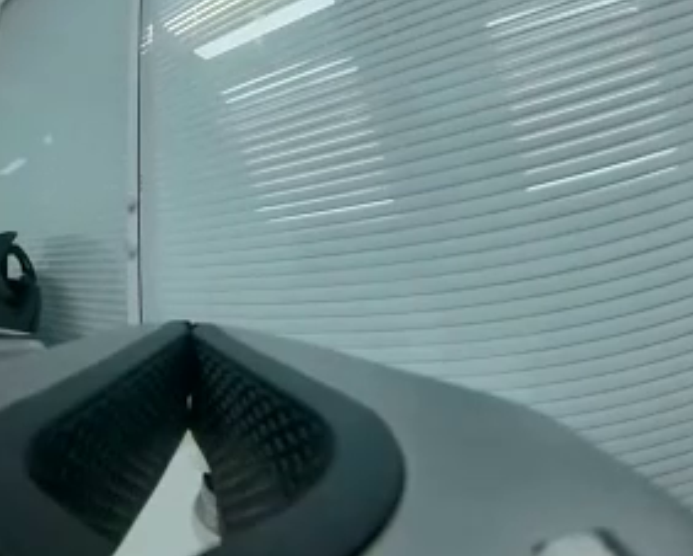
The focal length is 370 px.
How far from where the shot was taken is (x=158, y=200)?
0.67m

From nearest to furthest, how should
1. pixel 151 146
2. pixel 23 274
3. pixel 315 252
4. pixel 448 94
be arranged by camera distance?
pixel 448 94
pixel 315 252
pixel 151 146
pixel 23 274

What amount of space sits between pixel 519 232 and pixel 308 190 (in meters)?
0.31

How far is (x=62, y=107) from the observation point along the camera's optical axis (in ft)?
2.46

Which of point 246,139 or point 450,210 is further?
point 246,139

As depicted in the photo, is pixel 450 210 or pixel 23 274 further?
pixel 23 274

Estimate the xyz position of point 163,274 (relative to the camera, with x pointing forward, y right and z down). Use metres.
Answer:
(0.681, -0.348, 0.009)

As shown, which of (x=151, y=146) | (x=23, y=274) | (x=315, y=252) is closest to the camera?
(x=315, y=252)

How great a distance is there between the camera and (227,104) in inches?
24.10

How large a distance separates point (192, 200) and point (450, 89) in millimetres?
481

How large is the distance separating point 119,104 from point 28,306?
20.44 inches

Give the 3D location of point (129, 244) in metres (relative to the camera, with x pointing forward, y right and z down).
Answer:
(0.666, -0.426, -0.045)

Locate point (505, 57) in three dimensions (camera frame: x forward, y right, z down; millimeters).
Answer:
(486, 246, -282)

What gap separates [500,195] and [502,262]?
8.5cm

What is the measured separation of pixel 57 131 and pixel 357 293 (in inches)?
35.82

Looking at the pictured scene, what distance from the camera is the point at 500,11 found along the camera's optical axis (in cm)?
47.5

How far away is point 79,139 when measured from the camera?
28.75 inches

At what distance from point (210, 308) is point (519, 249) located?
0.49 m

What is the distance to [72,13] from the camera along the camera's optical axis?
0.72 metres

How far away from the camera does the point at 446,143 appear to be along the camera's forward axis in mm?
528

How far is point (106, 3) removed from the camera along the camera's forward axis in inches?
26.65

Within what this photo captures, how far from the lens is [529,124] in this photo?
492mm
